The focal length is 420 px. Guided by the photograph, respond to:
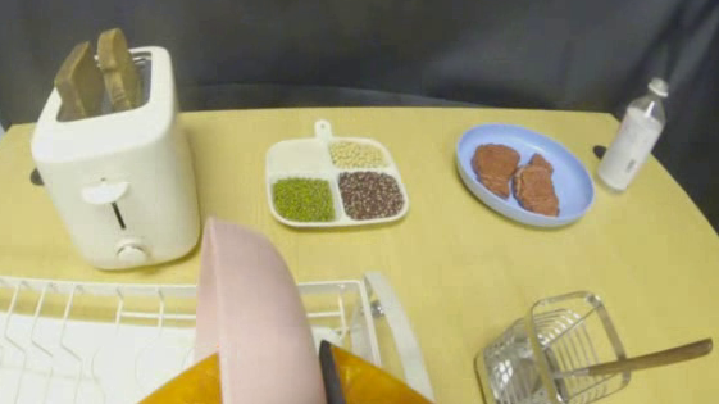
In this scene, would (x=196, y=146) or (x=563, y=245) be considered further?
(x=196, y=146)

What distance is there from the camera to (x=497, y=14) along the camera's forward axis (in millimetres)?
694

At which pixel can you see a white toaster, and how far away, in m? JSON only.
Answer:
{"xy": [118, 180], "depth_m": 0.281}

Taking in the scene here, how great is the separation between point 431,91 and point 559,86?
11.50 inches

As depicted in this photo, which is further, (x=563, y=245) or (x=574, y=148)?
(x=574, y=148)

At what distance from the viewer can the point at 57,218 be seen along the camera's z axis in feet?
1.302

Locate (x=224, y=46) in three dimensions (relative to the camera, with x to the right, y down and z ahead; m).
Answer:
(-0.229, -0.315, 0.664)

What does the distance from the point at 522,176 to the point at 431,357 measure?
0.319 m

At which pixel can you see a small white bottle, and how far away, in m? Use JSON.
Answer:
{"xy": [635, 139], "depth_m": 0.509}

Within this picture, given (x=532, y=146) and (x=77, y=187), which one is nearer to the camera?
(x=77, y=187)

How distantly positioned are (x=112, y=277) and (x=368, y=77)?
60.8 cm

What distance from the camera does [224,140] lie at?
0.572 meters

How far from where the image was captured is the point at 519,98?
823 mm

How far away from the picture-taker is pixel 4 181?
0.434m

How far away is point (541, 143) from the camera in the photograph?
0.614m

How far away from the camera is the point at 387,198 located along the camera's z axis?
1.585ft

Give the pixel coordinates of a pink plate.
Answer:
[258,352]

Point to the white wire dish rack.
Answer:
(23, 352)

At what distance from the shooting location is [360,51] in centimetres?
72.4

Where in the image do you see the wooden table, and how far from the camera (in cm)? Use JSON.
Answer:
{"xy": [483, 263], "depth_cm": 44.5}

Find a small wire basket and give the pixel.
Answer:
[547,359]

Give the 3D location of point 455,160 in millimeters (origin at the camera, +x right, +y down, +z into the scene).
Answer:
(141, -67, 598)

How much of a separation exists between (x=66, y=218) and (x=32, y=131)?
1.390 feet
